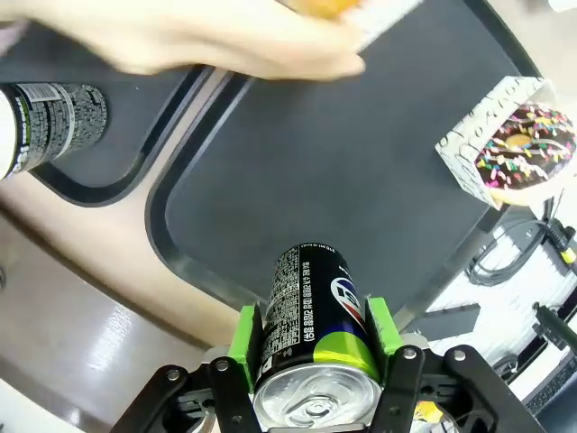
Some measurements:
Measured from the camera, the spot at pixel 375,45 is 0.212 meters away.
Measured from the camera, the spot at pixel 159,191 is 0.239 meters away.
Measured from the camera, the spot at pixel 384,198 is 0.264 meters away.
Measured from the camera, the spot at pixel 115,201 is 0.236 meters away.
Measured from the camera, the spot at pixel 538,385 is 0.623 meters away.
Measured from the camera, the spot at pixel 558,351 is 0.590 meters away.
